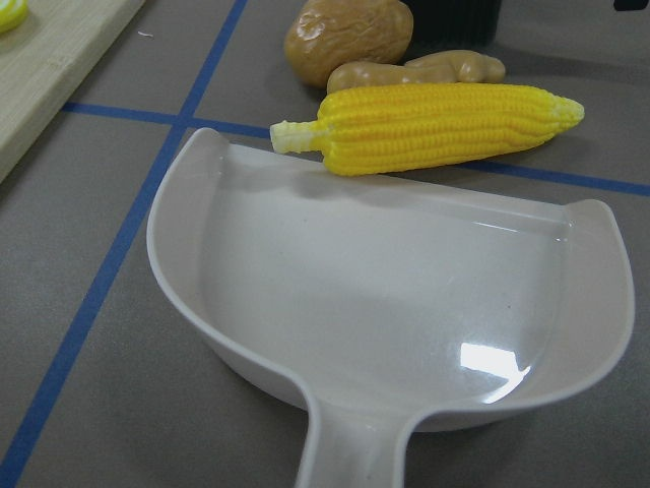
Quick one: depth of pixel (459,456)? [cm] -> 20.7 cm
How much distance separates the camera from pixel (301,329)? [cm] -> 23.5 cm
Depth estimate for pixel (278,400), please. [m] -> 0.216 m
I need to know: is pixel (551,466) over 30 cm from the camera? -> No
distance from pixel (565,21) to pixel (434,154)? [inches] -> 9.6 in
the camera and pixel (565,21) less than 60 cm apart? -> Yes
